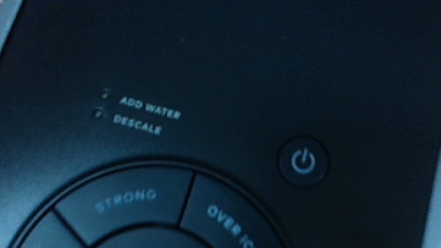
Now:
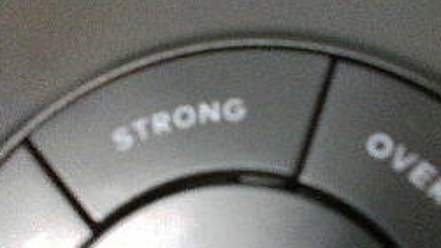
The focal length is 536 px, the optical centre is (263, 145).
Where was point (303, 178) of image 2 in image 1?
[180, 224]
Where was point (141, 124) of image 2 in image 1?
[108, 200]
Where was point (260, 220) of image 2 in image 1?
[162, 243]
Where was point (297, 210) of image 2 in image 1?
[178, 238]
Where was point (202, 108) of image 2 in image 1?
[137, 193]
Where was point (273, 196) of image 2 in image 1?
[168, 232]
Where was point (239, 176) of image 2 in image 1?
[153, 224]
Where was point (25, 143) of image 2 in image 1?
[52, 209]
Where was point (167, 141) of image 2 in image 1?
[120, 208]
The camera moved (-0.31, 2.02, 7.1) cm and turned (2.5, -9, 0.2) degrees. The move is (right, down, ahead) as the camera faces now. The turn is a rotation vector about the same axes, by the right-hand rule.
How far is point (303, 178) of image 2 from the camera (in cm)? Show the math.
In image 1: (180, 224)
Lens distortion: small
Without the rotation = (180, 224) rotated by (-2.5, 9, -0.2) degrees = (265, 247)
Disparity in y = 247 - 178 = 69 px
Pixels from centre = 247 - 145 = 102 px
Depth = (focal length * move down - pixels from centre * move ahead) / disparity = (536 * 2.02 - 102 * 7.1) / 69 = (1082.72 - 724.2) / 69 = 358.52 / 69 = 5.2 cm
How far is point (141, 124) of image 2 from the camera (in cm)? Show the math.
In image 1: (108, 200)
Lens distortion: small
Without the rotation = (108, 200) rotated by (-2.5, 9, -0.2) degrees = (196, 222)
Disparity in y = 222 - 124 = 98 px
Pixels from centre = 222 - 145 = 77 px
Depth = (focal length * move down - pixels from centre * move ahead) / disparity = (536 * 2.02 - 77 * 7.1) / 98 = (1082.72 - 546.7) / 98 = 536.02 / 98 = 5.5 cm
